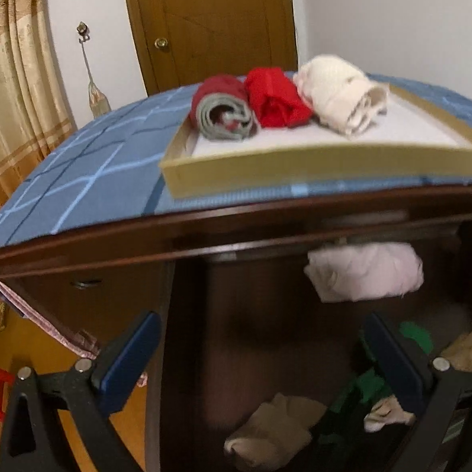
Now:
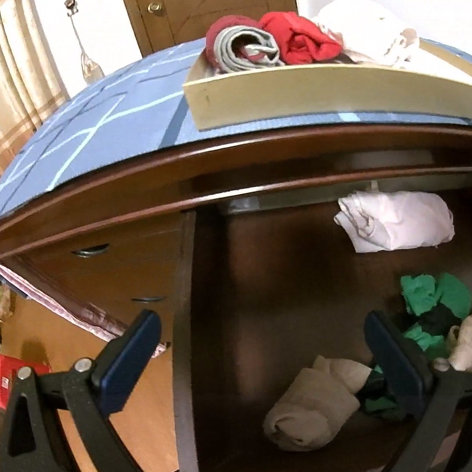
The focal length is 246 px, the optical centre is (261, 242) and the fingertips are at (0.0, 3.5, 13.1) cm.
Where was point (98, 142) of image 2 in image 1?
[95, 194]
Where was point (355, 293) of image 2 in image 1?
[317, 339]
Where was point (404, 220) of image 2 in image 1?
[369, 272]
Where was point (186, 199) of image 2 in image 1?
[167, 252]
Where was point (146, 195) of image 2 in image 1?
[132, 247]
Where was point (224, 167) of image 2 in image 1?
[196, 231]
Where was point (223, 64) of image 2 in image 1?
[204, 129]
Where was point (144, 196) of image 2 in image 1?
[131, 248]
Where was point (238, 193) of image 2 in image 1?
[210, 250]
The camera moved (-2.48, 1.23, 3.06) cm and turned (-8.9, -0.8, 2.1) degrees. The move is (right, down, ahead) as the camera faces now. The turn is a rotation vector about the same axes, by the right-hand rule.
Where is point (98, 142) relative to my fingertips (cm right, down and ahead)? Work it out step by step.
Same point in image 1: (95, 194)
Lens distortion: too large to triangulate
Estimated depth ≈ 15.7 cm
Right of the camera ≈ -13.4 cm
Down from the camera ≈ -8.2 cm
Offset = (right, down, depth) - fingertips = (-13.4, -8.2, 15.7) - (0.0, 3.5, 13.1) = (-13.4, -11.7, 2.6) cm
Between the fingers? no
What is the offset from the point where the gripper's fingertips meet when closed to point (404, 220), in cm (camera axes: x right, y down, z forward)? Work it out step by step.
Same point in image 1: (369, 272)
Lens distortion: too large to triangulate
Estimated depth ≈ 23.1 cm
Right of the camera ≈ 15.3 cm
Down from the camera ≈ -2.4 cm
Offset = (right, down, depth) - fingertips = (15.3, -2.4, 23.1) - (0.0, 3.5, 13.1) = (15.3, -5.9, 10.0) cm
Between the fingers? no
